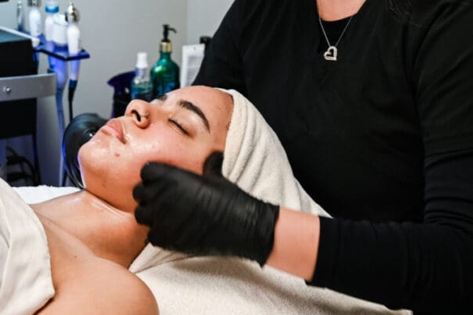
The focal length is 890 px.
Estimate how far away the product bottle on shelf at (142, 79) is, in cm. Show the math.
Edges: (141, 52), (141, 100)
Real span ≈ 12.0 cm
Span in the image = 100 − 52 = 48 px
Depth = focal length × real span ÷ span in the image = 890 × 12.0 ÷ 48 = 222.5 cm
